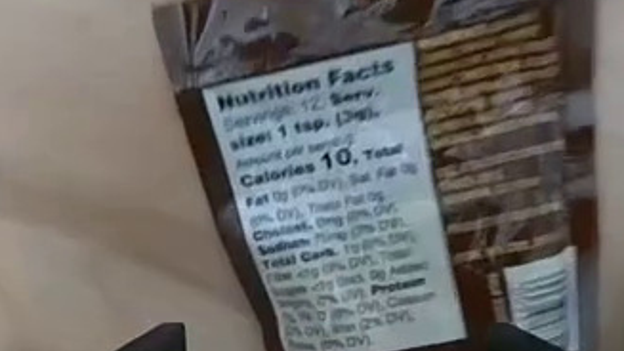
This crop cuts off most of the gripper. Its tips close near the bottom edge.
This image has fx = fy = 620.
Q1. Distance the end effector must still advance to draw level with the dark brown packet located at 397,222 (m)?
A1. 0.025

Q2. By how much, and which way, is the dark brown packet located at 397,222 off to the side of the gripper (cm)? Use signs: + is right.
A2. +1.5

